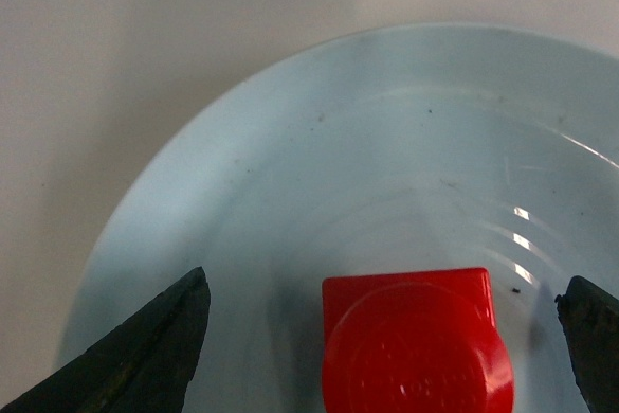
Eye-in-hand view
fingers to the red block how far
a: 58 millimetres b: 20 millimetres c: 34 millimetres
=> c
